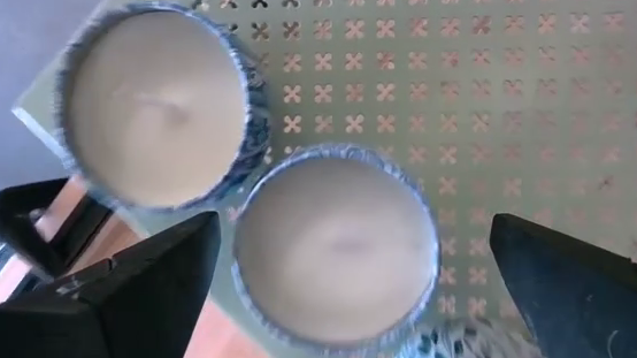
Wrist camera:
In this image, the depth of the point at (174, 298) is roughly 0.082 m.
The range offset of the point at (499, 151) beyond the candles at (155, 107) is 0.021 m.
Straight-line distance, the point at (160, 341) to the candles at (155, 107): 0.063 m.
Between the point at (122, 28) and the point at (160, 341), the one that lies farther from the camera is the point at (122, 28).
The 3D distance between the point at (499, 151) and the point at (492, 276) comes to 0.044 m.
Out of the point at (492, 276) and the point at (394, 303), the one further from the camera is the point at (492, 276).
